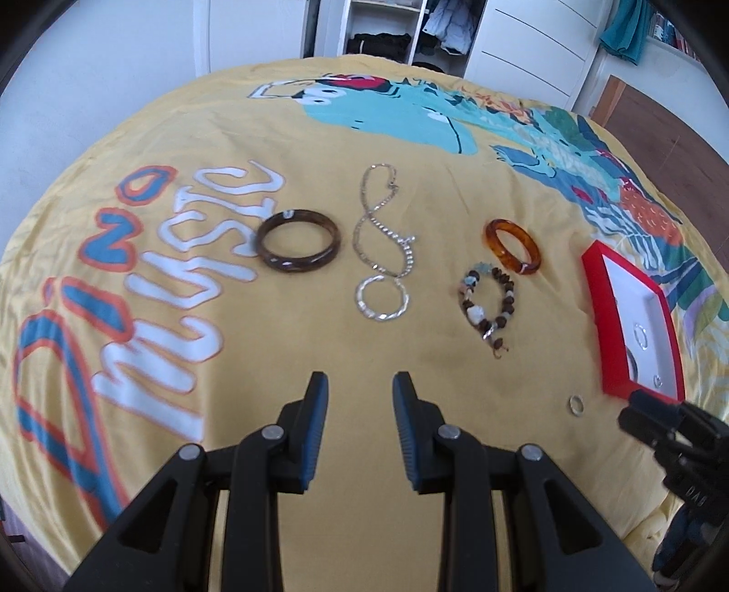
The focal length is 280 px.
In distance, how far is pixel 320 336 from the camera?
188 millimetres

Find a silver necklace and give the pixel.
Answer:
(381, 254)

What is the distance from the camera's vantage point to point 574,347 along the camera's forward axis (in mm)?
219

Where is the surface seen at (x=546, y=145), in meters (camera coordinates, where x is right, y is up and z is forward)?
(0.501, 0.434, 0.536)

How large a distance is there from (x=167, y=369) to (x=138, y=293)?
3.02 inches

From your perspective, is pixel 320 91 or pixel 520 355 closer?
pixel 520 355

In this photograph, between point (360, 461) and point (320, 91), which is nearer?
point (360, 461)

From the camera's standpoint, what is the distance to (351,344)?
0.620 ft

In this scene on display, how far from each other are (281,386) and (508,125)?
80.6 cm

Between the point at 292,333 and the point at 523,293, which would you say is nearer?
the point at 292,333

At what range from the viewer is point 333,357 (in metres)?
0.18

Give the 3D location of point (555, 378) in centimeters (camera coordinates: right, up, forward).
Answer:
(17.3, -6.3, 19.8)

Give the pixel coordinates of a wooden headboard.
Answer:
(660, 119)

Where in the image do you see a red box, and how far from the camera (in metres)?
(597, 291), 0.252 metres

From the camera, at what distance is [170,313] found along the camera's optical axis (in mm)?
172

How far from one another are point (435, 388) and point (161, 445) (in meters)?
0.18

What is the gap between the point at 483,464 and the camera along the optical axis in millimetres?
61

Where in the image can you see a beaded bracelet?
(487, 302)

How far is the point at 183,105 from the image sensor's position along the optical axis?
41.9cm

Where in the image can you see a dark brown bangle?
(299,246)

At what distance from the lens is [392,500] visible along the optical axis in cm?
13.5

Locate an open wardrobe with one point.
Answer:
(396,27)

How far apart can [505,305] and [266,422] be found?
0.698ft
